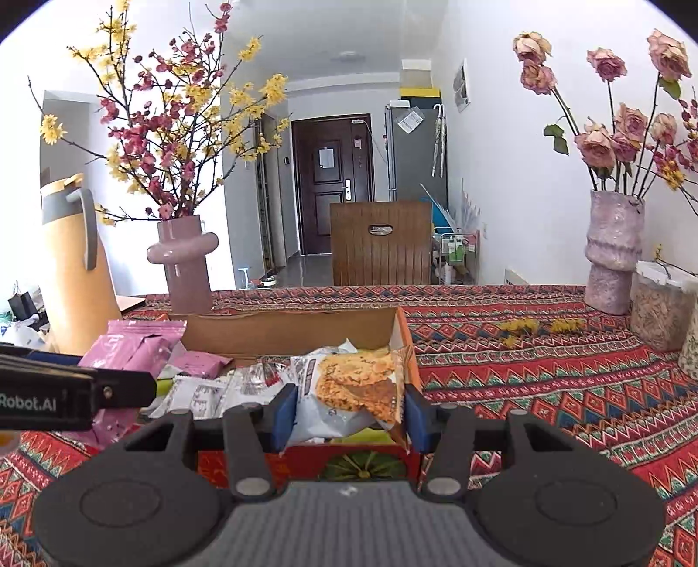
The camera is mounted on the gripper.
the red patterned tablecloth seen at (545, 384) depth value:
32.6 centimeters
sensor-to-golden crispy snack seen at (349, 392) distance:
12.9 centimeters
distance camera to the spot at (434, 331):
48.7 centimeters
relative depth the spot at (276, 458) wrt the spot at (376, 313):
-19.9 centimeters
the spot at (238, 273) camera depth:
293.8 centimeters
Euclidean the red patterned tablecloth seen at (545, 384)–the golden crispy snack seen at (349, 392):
30.6 centimeters
